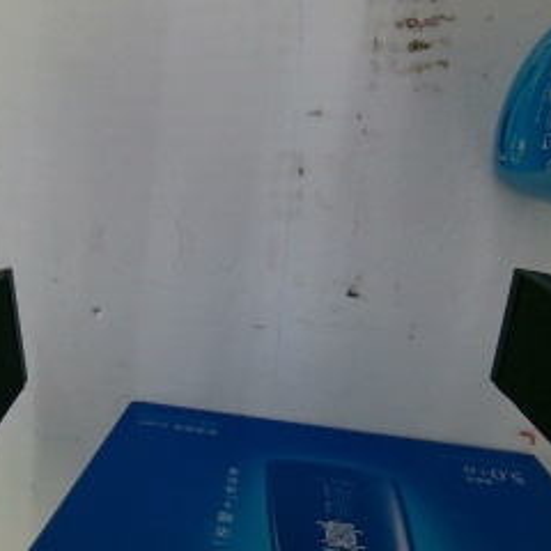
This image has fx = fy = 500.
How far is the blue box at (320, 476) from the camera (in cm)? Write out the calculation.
Real span ≈ 25.0 cm
Edges: (81, 476), (549, 476)
Span in the image = 549 − 81 = 468 px
Distance from the camera = focal length × real span / span in the image = 500 × 25.0 / 468 = 26.7 cm
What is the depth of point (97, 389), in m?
0.322
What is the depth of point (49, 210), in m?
0.301
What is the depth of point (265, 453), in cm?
27.1
